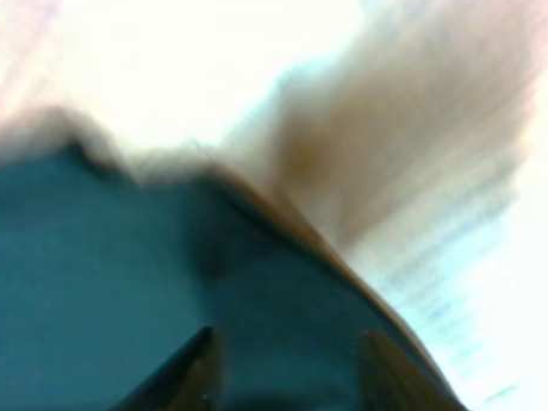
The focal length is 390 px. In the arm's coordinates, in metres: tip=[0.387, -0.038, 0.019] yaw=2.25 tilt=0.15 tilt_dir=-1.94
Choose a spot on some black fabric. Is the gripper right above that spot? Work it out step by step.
Black fabric: at (79, 267)
Where the gripper would land: (294, 294)
Error right in the image ≈ -0.070 m
Error up in the image ≈ 0.005 m
Image right, in the arm's axes = (cos(yaw), sin(yaw)) = (cos(2.25), sin(2.25)) = (-0.628, 0.778)
Image up, in the arm's axes = (-sin(yaw), cos(yaw)) = (-0.778, -0.628)
Move = error right × image right + error up × image up = -0.070 × (-0.628, 0.778) + 0.005 × (-0.778, -0.628) = (0.040, -0.058) m
Target = tip + move = (0.387, -0.038) + (0.040, -0.058) = (0.427, -0.096) m
Distance to move = √(0.040² + (-0.058)²) = 0.070 m
Lined up (within 0.02 m)? 0.070 ≥ 0.02, so no
